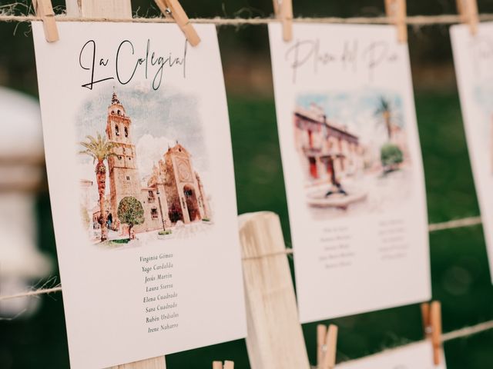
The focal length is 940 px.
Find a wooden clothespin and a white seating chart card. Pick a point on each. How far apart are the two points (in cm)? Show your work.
Wooden clothespin: at (433, 327), depth ≈ 72.9 cm
White seating chart card: at (350, 169), depth ≈ 68.8 cm
Offset in the image plane ≈ 14.1 cm
Depth offset = 72.9 − 68.8 = 4.1 cm
Total distance = √(offset in the image plane² + depth offset²) = √(14.1² + 4.1²) = 14.7 cm
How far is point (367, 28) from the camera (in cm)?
69.8
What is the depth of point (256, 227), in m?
0.645
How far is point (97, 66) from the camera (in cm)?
58.1
